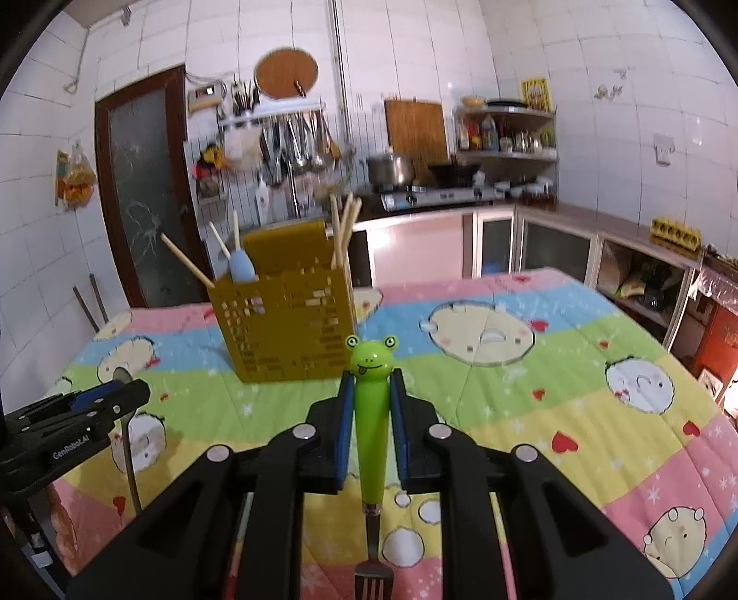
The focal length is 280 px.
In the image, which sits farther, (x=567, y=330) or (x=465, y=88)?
(x=465, y=88)

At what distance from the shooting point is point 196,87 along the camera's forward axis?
3.286ft

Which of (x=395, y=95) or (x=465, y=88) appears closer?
(x=395, y=95)

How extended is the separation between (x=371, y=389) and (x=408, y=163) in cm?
139.8

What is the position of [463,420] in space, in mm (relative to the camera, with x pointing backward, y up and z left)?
(-238, -108, -86)

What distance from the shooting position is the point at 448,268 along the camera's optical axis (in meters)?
1.481

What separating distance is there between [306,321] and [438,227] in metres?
1.203

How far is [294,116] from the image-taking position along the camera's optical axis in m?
1.285

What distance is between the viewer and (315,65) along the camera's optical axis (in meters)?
1.209

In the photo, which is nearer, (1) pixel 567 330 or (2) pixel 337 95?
(1) pixel 567 330

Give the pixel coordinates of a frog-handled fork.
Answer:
(371, 397)

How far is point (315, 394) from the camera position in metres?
0.292

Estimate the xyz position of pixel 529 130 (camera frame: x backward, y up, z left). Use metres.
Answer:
(-1.497, 1.210, -1.118)

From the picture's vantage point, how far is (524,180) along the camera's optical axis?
1.733m

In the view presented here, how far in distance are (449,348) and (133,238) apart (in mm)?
1816

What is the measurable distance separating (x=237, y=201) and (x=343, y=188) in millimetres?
619

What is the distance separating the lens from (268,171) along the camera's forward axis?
136.8 centimetres

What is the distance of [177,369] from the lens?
338 mm
